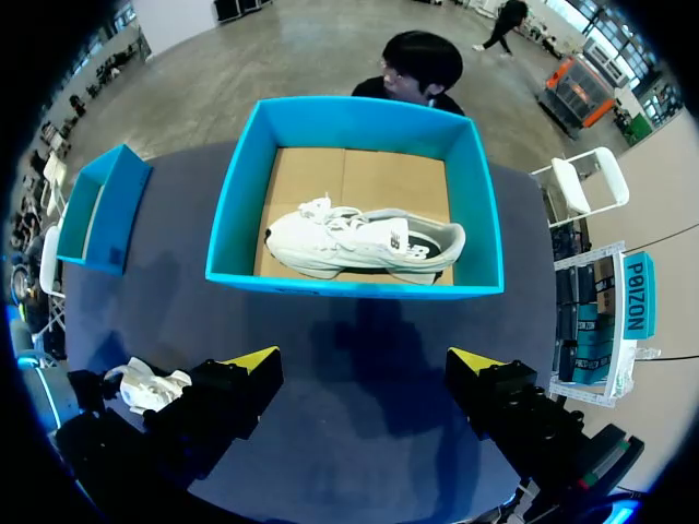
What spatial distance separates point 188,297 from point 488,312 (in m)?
0.585

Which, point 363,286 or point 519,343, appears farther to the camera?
point 519,343

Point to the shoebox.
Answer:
(355, 282)

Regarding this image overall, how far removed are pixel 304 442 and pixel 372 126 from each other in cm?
58.6

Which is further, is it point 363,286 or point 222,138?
point 222,138

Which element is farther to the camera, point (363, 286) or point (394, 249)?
point (394, 249)

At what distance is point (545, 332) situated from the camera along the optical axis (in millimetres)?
403

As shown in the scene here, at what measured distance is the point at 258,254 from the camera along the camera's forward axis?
0.370m

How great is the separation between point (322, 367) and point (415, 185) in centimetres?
37.4

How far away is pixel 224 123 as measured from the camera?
1.267m

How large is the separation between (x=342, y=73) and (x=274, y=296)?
207.1cm

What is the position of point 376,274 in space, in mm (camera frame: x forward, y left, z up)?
(388, -19, -10)

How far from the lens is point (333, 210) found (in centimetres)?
30.2

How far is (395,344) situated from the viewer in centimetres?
37.0

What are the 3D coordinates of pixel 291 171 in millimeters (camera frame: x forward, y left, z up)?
(401, 142, 187)

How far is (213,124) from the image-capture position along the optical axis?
4.123ft

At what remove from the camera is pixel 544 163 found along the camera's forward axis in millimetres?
1533

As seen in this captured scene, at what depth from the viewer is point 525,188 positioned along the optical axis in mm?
467
